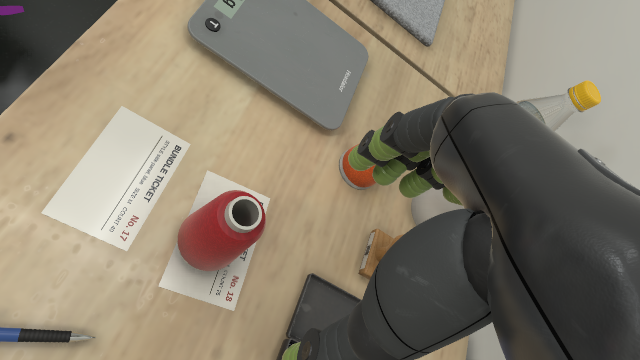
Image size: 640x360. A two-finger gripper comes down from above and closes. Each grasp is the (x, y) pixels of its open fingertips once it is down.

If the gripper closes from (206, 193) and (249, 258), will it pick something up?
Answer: Yes

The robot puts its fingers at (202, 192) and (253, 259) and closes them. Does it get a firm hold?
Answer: Yes

